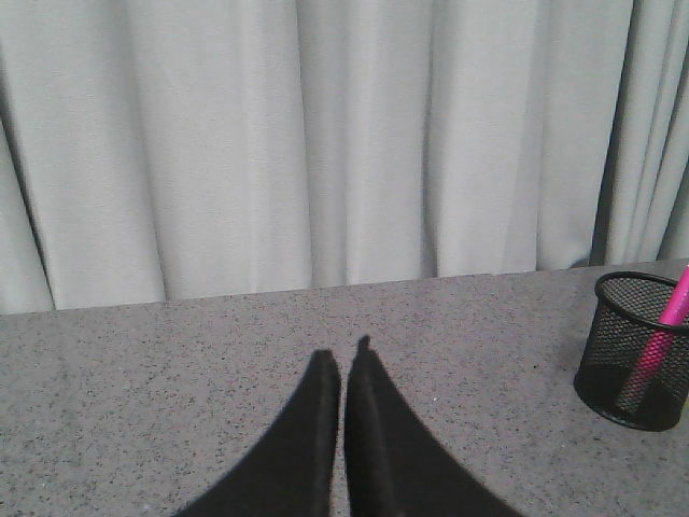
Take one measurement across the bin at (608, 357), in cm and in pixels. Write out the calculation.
Physical size ≈ 12.3 cm
Opposite edges: (623, 425), (656, 275)
Size in pixels = √((656 − 623)² + (425 − 275)²) = 154 px
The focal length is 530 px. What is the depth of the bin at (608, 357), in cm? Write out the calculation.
Depth = focal length × physical size / size in pixels = 530 × 12.3 / 154 = 42.3 cm
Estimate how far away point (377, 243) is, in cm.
60.5
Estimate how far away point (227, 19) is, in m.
0.485
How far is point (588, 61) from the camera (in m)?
0.598
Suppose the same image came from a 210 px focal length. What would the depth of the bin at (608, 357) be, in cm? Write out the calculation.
Depth = focal length × physical size / size in pixels = 210 × 12.3 / 154 = 16.8 cm
